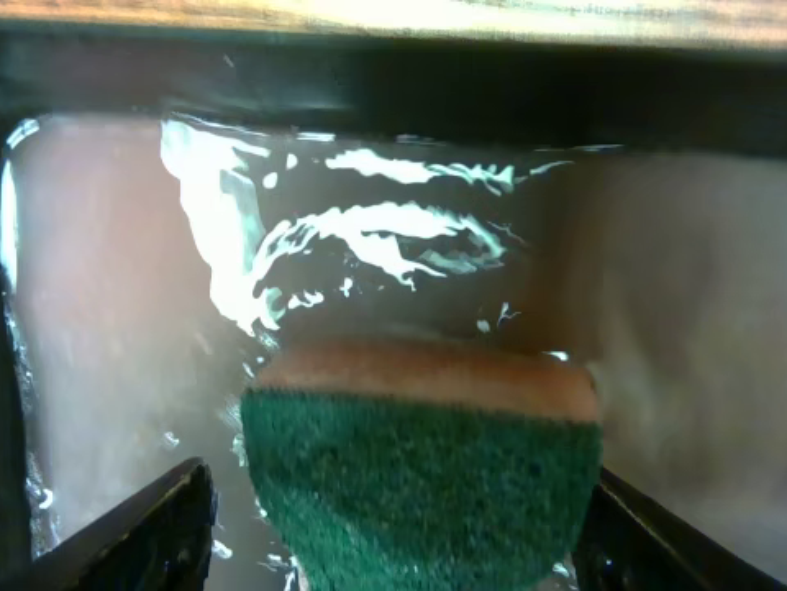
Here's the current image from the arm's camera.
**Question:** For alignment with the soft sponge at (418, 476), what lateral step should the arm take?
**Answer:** 0.5 cm to the right

